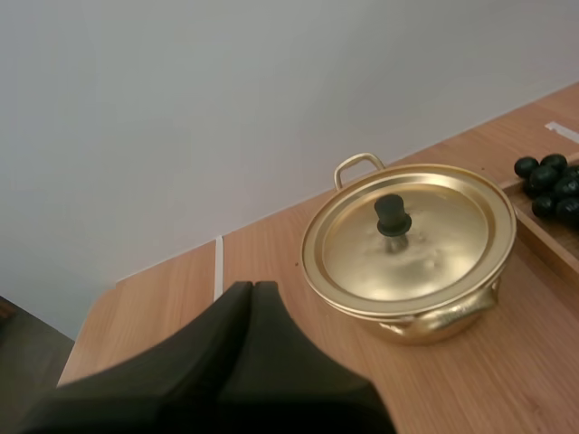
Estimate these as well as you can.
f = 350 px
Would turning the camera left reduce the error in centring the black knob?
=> no
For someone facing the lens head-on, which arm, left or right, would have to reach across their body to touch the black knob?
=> right
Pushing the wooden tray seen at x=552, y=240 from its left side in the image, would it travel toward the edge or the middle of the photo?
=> the edge
